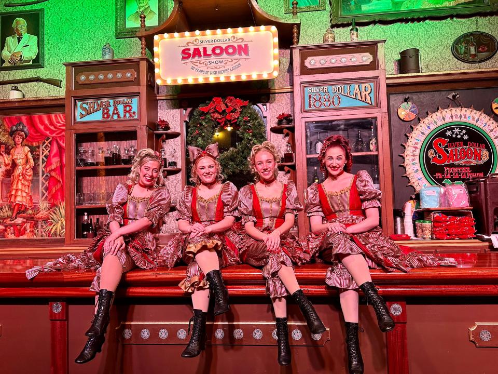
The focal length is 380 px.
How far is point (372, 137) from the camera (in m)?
4.10
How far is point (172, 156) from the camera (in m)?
4.81
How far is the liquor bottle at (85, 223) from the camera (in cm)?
443.4
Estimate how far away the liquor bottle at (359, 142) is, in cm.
414.1
